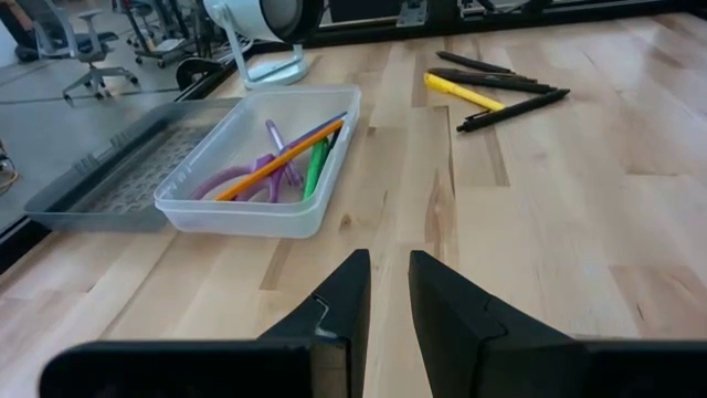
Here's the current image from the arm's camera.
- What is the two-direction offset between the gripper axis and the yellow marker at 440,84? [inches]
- Right by 3.6 inches; up by 1.6 inches.
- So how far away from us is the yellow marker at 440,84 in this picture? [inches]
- 17.3 inches.
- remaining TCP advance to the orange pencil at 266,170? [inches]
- 7.8 inches.
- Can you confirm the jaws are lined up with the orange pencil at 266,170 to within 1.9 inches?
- No.
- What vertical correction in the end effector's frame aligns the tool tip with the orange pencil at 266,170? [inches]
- Down by 0.9 inches.
